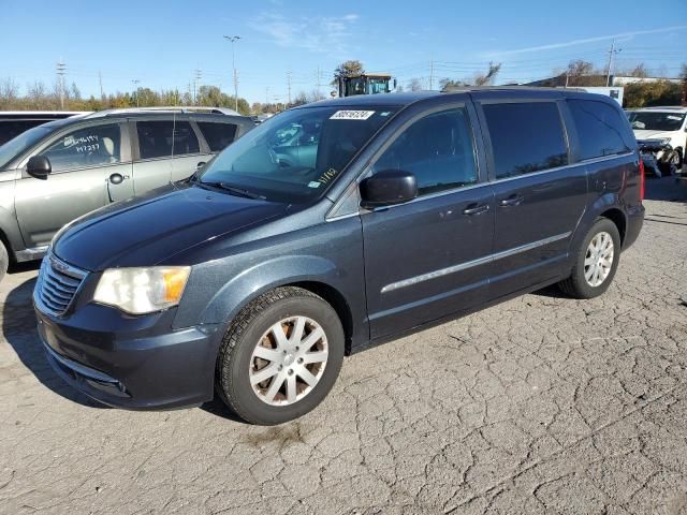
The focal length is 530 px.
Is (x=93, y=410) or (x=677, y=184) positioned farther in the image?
(x=677, y=184)

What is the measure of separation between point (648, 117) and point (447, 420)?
14924 mm

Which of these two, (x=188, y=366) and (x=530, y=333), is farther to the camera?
(x=530, y=333)

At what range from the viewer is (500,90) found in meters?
4.06

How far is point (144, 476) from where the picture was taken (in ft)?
8.40

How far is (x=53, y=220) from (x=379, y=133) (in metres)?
4.00

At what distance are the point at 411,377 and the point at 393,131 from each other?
160 centimetres

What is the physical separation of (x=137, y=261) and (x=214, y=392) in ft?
2.72

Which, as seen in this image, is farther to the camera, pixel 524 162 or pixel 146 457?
pixel 524 162

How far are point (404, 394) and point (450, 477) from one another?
793mm

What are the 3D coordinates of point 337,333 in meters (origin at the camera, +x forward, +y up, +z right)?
(3.04, -0.44, -0.03)

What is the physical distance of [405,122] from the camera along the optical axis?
3.33 metres

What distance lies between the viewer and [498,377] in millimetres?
3486

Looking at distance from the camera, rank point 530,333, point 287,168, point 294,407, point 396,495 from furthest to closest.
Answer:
point 530,333 → point 287,168 → point 294,407 → point 396,495

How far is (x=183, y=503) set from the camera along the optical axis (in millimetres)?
2379

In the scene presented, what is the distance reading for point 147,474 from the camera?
2576 millimetres

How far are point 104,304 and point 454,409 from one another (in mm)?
2021

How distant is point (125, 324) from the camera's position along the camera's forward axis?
253cm

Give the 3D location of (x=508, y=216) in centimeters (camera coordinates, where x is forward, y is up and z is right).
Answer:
(379, 30, 119)

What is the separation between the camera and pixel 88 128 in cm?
588

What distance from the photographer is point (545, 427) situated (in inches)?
115

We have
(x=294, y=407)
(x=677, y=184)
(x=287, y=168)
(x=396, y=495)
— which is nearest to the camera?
(x=396, y=495)

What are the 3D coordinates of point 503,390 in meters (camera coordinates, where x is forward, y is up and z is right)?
(3.32, -0.84, 1.01)
